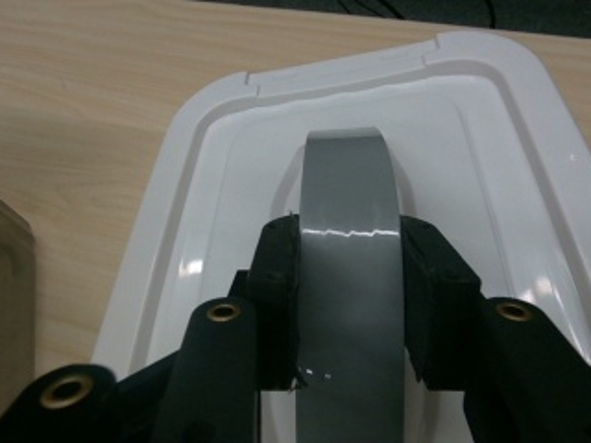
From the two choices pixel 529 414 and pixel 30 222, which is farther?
pixel 30 222

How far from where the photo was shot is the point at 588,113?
0.201m

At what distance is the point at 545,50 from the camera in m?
0.225

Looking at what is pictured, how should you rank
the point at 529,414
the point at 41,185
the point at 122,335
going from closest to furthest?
the point at 529,414 → the point at 122,335 → the point at 41,185

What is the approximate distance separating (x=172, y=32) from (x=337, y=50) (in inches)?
4.75

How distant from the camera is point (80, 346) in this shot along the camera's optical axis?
18.3cm

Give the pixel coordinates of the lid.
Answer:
(512,185)

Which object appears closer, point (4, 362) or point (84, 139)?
point (4, 362)

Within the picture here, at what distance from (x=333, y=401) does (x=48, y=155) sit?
233mm

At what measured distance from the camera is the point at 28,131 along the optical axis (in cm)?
25.7

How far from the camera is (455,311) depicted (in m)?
0.072

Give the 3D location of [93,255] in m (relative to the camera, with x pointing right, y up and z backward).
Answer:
(-0.102, -0.017, -0.206)

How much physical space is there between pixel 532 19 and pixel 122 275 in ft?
4.319

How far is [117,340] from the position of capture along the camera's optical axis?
0.579 feet

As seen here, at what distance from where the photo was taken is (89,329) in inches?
7.33

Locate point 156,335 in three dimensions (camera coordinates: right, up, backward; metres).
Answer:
(-0.061, -0.050, -0.178)

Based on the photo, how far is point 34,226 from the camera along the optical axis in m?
0.220

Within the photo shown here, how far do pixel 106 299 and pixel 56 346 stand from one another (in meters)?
0.028
